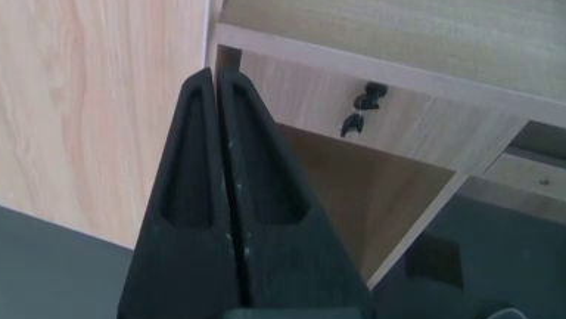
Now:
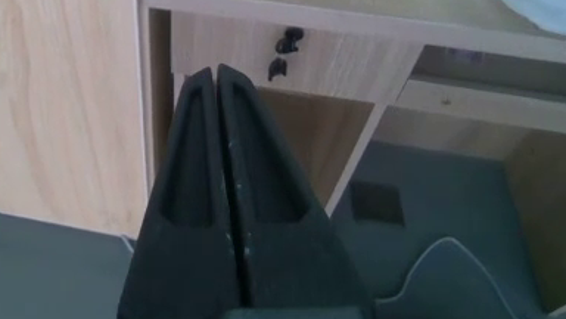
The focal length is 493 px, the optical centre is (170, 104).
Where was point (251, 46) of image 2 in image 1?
[325, 97]
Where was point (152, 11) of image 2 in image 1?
[222, 48]
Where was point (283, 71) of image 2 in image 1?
[359, 127]
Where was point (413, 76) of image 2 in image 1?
[509, 150]
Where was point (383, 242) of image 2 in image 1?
[438, 303]
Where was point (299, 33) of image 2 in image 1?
[382, 90]
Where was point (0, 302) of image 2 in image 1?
[30, 308]
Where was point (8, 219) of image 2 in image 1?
[46, 224]
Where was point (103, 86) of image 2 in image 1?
[159, 115]
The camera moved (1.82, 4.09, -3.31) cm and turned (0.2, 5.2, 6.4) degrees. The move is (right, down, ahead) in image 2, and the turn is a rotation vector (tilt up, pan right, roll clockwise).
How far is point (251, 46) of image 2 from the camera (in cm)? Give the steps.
In image 1: (325, 97)
Lens distortion: small
With the camera's turn undone = (325, 97) rotated by (-0.2, -5.2, -6.4) degrees = (276, 84)
Shift in y = 84 - 46 = 38 px
Pixels from centre = 84 - 104 = -20 px
Depth = (focal length · move down - pixels from centre · move ahead) / shift = (493 · 4.09 - (-20) · (-3.31)) / 38 = (2016.37 - 66.2) / 38 = 1950.17 / 38 = 51.3 cm
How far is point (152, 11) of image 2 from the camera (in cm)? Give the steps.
In image 1: (222, 48)
Lens distortion: small
With the camera's turn undone = (222, 48) rotated by (-0.2, -5.2, -6.4) degrees = (171, 47)
Shift in y = 47 - 11 = 36 px
Pixels from centre = 47 - 104 = -57 px
Depth = (focal length · move down - pixels from centre · move ahead) / shift = (493 · 4.09 - (-57) · (-3.31)) / 36 = (2016.37 - 188.67) / 36 = 1827.7 / 36 = 50.8 cm
